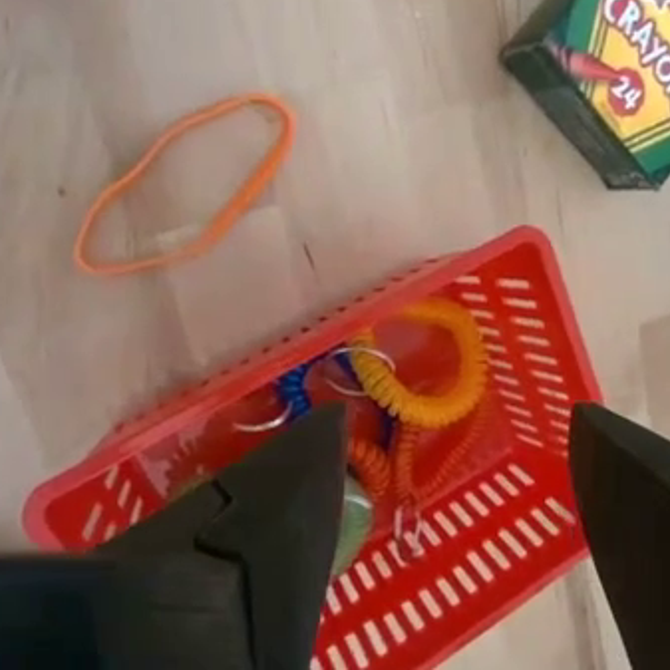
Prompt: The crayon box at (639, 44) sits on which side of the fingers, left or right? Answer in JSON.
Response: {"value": "right"}

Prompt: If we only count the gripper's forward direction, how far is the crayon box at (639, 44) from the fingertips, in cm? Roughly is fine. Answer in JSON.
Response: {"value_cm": 14}

